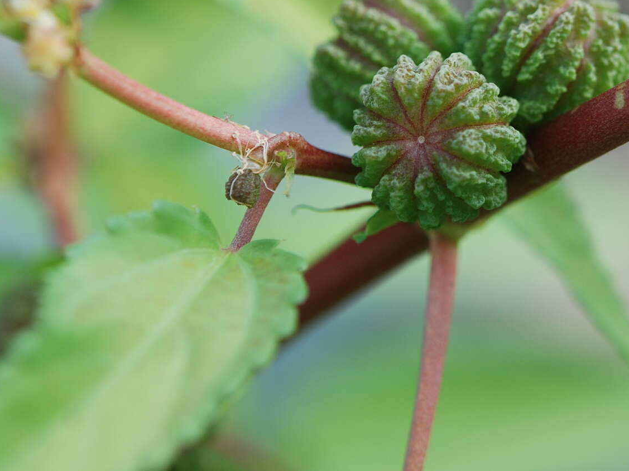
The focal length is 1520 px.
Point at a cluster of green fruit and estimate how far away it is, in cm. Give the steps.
Location: (461, 83)
Edge pixels: (344, 126), (623, 14)
Span in pixels = sqrt((623 - 344)^2 + (126 - 14)^2) = 301 px
Real span: about 2.1 cm
Distance = focal length * real span / span in pixels = 1520 * 2.1 / 301 = 10.6 cm
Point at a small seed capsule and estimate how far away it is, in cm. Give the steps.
Location: (436, 141)
Edge pixels: (402, 57), (465, 219)
Span in pixels = sqrt((465 - 402)^2 + (219 - 57)^2) = 174 px
Real span: about 1.2 cm
Distance = focal length * real span / span in pixels = 1520 * 1.2 / 174 = 10.5 cm
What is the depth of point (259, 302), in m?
0.097
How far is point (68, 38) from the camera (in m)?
0.097
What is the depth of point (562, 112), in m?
0.111
